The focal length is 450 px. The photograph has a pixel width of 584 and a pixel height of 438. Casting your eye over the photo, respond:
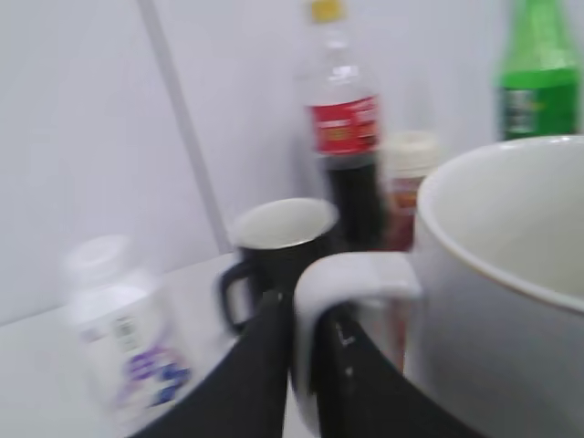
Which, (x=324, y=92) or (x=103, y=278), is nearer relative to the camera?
(x=103, y=278)

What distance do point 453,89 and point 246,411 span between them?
525mm

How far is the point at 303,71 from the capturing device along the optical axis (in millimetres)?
460

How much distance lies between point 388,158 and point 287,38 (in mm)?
249

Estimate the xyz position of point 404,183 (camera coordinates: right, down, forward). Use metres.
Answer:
(0.061, -0.011, 0.245)

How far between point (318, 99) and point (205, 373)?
0.234 m

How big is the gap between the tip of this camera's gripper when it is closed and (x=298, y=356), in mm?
20

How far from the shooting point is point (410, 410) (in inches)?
2.66

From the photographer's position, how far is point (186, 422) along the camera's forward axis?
64 millimetres

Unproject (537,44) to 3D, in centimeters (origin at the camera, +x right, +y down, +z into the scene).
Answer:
(18.4, -12.0, 34.1)

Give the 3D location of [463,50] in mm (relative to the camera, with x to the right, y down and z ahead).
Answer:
(194, -174, 513)

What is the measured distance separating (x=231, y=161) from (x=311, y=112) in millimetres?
117

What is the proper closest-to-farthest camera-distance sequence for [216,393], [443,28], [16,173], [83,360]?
[216,393] → [83,360] → [16,173] → [443,28]

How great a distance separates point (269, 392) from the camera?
0.073 m

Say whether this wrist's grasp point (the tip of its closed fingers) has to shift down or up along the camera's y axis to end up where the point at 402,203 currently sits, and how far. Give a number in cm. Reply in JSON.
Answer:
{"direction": "up", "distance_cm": 3.2}

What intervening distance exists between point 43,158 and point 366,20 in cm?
33.9

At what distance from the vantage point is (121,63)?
403mm

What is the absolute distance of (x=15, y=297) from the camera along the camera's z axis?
436 millimetres

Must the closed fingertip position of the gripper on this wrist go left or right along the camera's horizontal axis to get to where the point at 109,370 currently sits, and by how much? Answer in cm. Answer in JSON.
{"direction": "left", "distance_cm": 11.2}

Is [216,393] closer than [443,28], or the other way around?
[216,393]

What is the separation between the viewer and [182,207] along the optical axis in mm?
463

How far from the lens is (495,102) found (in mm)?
552

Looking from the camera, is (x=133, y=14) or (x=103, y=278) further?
(x=133, y=14)

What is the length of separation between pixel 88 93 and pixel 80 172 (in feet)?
0.241

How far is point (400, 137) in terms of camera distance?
250mm

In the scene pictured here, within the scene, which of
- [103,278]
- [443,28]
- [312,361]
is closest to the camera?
[312,361]

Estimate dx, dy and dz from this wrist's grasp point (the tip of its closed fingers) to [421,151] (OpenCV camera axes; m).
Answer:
(0.065, -0.059, 0.116)
